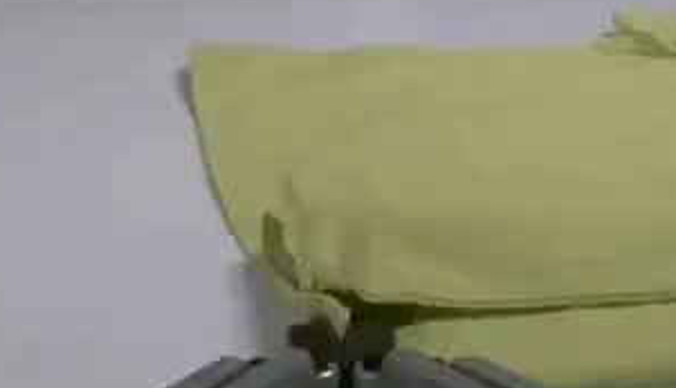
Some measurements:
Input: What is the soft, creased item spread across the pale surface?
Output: A piece of folded fabric, possibly a garment.
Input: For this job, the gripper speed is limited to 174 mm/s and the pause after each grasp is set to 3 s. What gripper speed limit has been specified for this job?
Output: The gripper speed limit is 174 mm/s.
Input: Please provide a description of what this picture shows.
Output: The picture shows a yellowish-green piece of fabric lying partly folded on a pale surface, with the dark fingers of a gripper at its lower edge.
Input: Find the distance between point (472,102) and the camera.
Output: That's 39.1 cm.
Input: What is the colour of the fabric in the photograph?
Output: The fabric is yellowish green.
